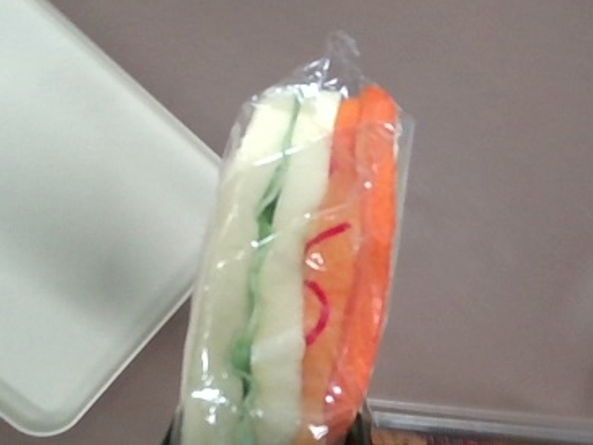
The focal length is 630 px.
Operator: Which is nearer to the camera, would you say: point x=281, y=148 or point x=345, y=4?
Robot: point x=281, y=148
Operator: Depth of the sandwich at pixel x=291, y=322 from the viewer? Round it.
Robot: 13 centimeters
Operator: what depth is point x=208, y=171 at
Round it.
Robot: 50 centimeters
